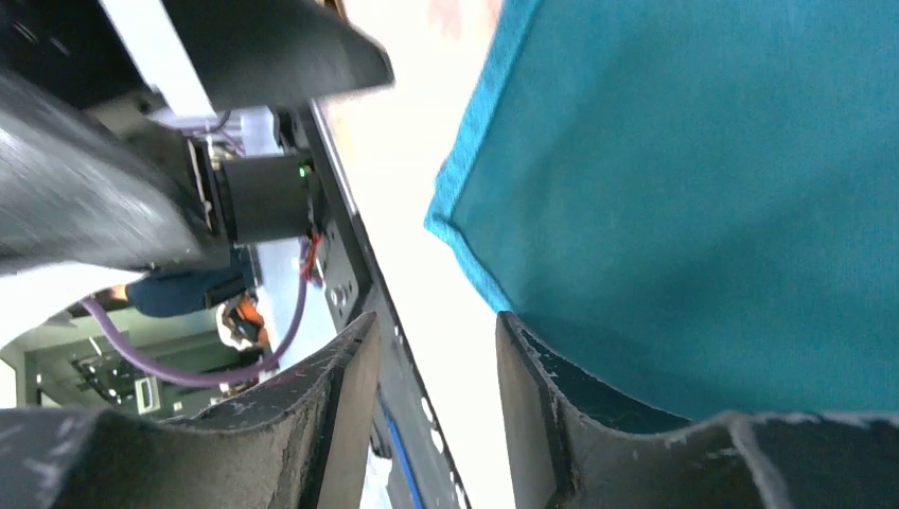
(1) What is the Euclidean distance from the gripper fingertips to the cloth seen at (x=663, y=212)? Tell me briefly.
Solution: Something like 7.6 centimeters.
